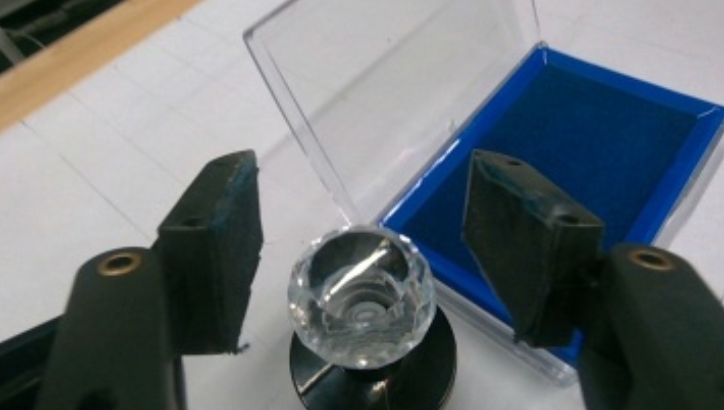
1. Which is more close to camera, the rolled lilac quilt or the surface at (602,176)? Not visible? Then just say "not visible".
not visible
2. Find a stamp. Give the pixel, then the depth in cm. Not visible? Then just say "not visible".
(364,323), 9.8 centimetres
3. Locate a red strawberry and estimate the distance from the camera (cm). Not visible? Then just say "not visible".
not visible
